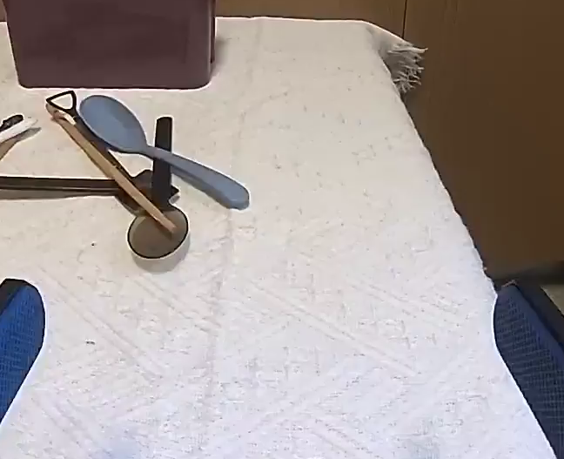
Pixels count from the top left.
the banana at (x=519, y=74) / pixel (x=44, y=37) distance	No banana visible
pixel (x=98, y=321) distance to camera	24.1 centimetres
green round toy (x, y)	Can't see any green round toy
